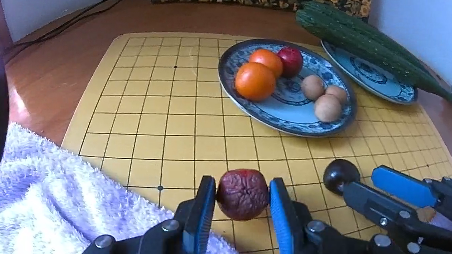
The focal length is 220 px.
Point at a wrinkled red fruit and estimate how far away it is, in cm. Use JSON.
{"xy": [242, 195], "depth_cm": 11.1}
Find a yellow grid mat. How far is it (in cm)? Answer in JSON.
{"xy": [162, 110], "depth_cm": 18.4}
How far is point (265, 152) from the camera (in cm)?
17.4
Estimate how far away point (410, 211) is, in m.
0.09
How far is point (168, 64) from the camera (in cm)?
22.5
